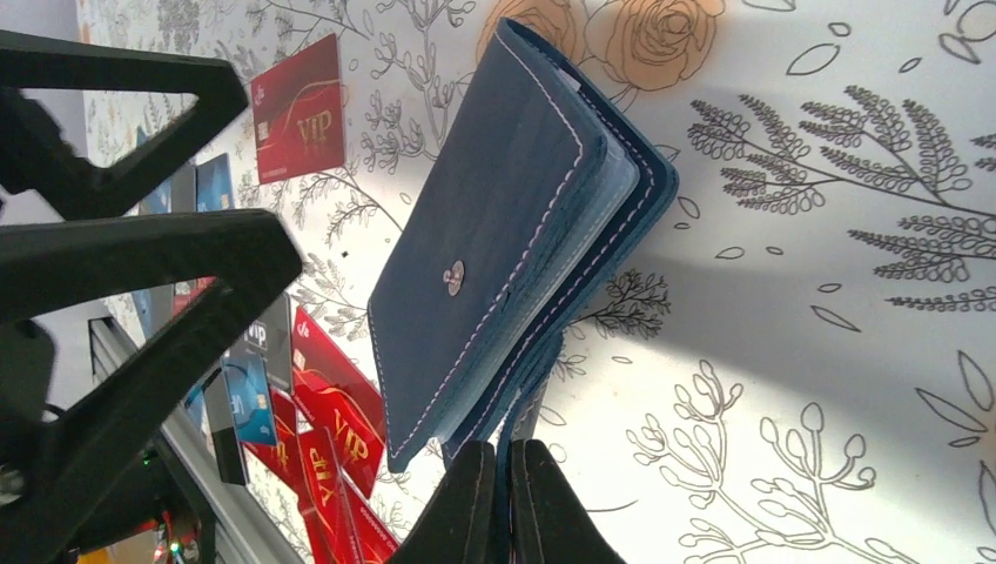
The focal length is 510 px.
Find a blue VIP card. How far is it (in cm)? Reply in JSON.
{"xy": [243, 363], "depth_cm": 30.5}
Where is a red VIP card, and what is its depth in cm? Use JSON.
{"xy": [298, 88], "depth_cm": 22.9}
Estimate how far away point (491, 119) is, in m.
0.120
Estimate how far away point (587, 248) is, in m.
0.097
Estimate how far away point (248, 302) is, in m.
0.101
